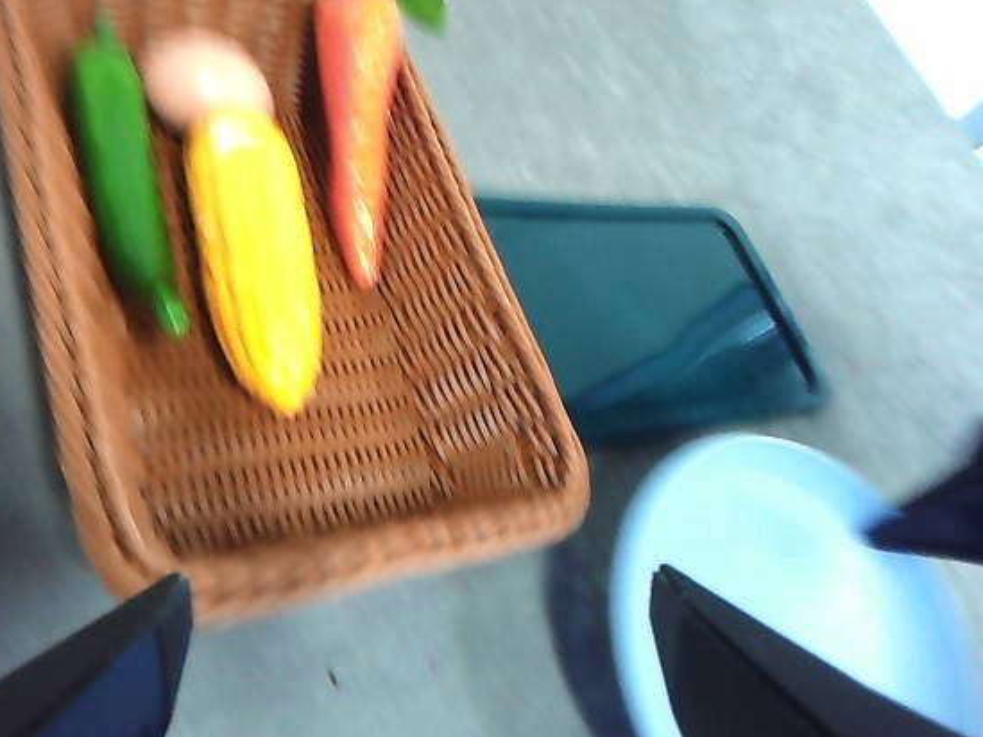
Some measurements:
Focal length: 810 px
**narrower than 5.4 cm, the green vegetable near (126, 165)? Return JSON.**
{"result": true}

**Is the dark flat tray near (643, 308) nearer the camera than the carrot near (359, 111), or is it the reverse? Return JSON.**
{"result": "carrot"}

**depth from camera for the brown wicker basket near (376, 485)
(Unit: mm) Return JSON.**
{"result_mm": 351}

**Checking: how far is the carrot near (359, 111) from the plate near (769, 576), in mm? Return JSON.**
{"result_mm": 324}

